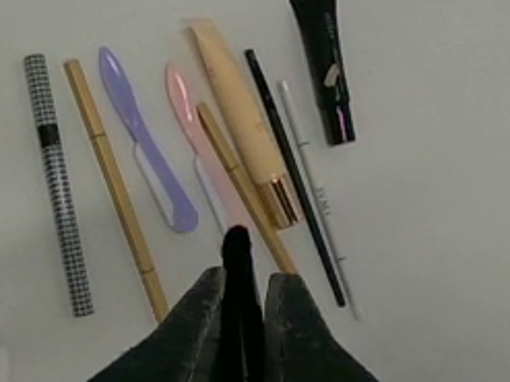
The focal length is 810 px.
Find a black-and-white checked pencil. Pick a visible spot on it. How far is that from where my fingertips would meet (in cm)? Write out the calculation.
Where the fingertips would meet: pixel (255, 286), depth ≈ 14.9 cm
Black-and-white checked pencil: pixel (34, 67), depth ≈ 38.8 cm
Ahead = object depth - fingertip depth = 38.8 - 14.9 = 23.9 cm
Right of the fingertips ≈ -11.6 cm
Down from the fingertips ≈ -7.8 cm
Straight-line distance = √(ahead² + right² + down²) = √(23.9² + (-11.6)² + (-7.8)²) = 27.7 cm
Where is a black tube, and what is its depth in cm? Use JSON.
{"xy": [314, 5], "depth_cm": 49.4}
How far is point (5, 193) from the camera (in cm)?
37.7
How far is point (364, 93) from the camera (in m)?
0.521
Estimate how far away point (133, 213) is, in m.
0.412
